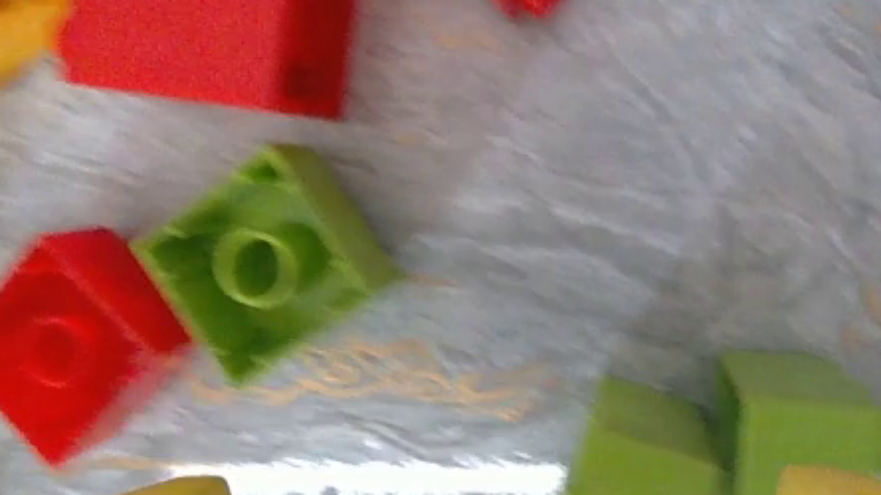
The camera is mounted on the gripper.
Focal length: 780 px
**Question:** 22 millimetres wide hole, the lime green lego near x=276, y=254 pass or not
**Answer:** nope

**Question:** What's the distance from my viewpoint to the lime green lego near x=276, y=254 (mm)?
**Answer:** ~146 millimetres

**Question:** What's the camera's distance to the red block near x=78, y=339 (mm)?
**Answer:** ~141 millimetres

